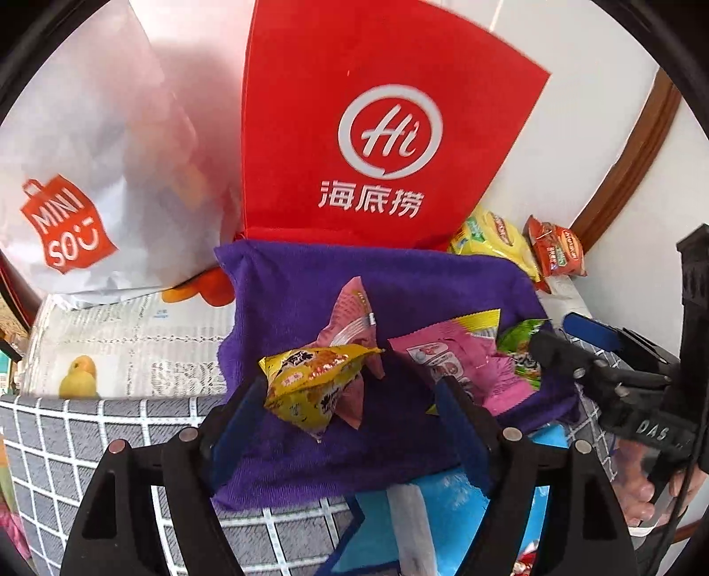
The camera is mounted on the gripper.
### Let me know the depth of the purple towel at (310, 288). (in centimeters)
25.7 cm

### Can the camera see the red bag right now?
yep

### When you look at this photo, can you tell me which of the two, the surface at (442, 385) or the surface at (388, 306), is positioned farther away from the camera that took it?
the surface at (388, 306)

